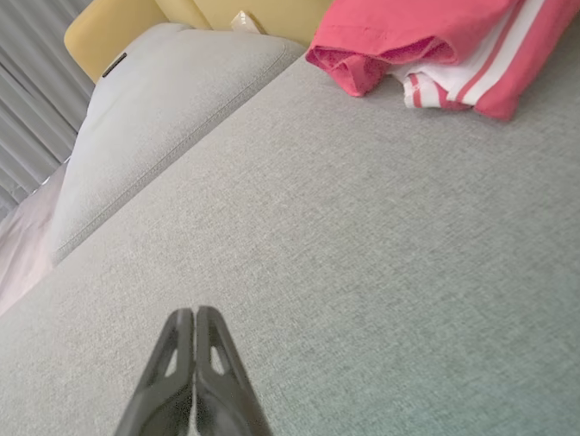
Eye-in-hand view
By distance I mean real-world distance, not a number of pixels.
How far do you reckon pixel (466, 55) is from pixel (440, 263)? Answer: 10.5 cm
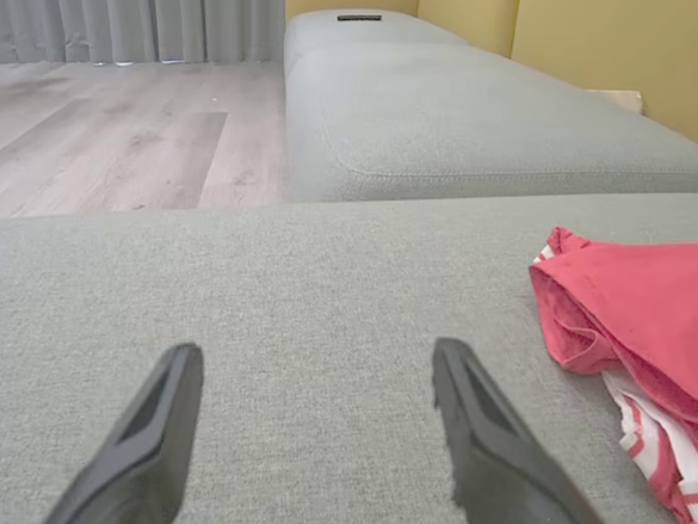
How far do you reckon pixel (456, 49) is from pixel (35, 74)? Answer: 265.3 cm
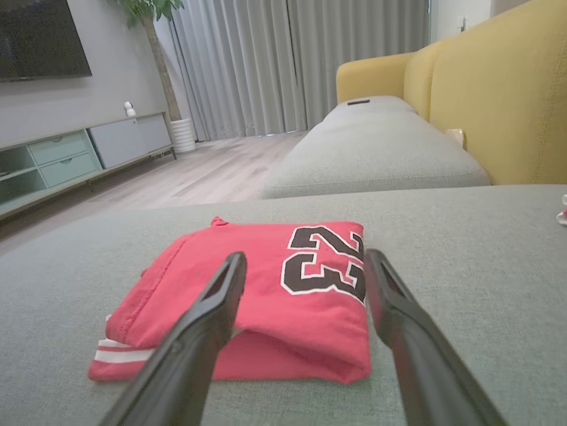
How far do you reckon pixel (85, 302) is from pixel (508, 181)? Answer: 76.8 cm
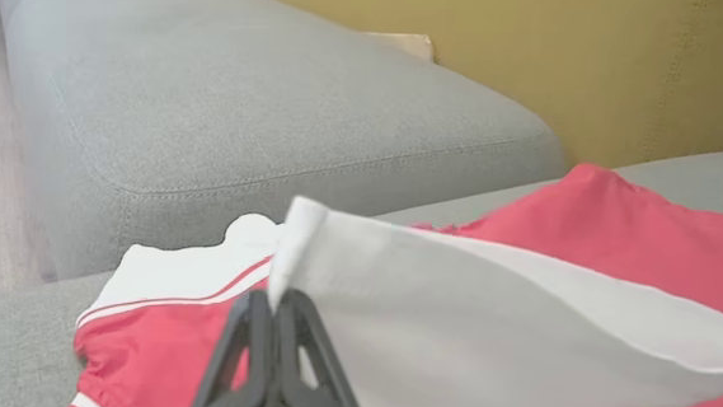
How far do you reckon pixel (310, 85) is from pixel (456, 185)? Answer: 19.8 cm
